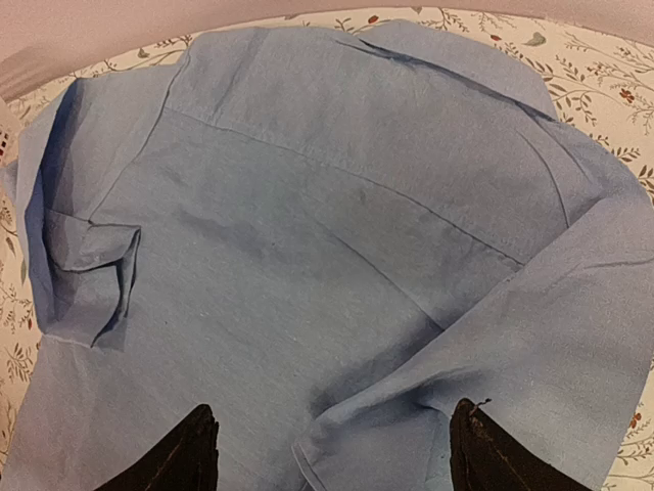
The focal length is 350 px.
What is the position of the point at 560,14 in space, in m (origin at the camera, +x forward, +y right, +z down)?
(0.223, 0.214, -0.211)

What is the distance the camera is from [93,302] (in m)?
0.22

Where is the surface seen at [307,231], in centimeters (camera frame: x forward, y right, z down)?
(20.8, -1.3, -0.7)

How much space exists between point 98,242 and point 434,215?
0.810 feet

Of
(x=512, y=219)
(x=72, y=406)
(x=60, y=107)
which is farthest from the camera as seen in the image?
(x=60, y=107)

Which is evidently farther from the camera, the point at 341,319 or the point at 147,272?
the point at 147,272

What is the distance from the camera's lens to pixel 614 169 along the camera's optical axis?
0.18m

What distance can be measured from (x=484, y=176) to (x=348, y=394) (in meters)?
0.15

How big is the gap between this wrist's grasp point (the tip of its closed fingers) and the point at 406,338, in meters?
0.10

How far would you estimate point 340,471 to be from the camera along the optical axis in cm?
16.0

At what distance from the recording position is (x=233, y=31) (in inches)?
9.46

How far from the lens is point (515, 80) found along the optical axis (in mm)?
198

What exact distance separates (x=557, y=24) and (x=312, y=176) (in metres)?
0.27

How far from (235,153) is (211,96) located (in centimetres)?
5.8

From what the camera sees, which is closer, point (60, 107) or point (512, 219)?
point (512, 219)

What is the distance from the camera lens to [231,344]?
203 mm

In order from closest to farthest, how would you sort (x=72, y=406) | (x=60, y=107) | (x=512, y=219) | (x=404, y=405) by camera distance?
(x=404, y=405) → (x=512, y=219) → (x=72, y=406) → (x=60, y=107)

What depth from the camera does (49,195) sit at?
268 millimetres

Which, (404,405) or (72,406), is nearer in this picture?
(404,405)

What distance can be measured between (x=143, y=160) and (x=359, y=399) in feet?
0.77

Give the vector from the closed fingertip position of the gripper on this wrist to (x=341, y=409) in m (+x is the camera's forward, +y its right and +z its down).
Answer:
(0.077, 0.005, 0.035)

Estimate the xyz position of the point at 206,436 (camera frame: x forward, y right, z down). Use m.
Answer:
(0.084, -0.034, 0.054)

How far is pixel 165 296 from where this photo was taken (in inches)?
8.58

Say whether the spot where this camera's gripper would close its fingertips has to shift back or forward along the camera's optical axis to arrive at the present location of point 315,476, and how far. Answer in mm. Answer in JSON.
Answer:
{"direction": "forward", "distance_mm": 66}

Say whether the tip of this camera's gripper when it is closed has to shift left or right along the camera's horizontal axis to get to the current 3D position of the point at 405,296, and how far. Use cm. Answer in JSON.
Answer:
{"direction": "right", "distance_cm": 4.2}

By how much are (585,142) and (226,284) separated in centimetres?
25.6

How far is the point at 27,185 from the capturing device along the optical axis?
0.22m
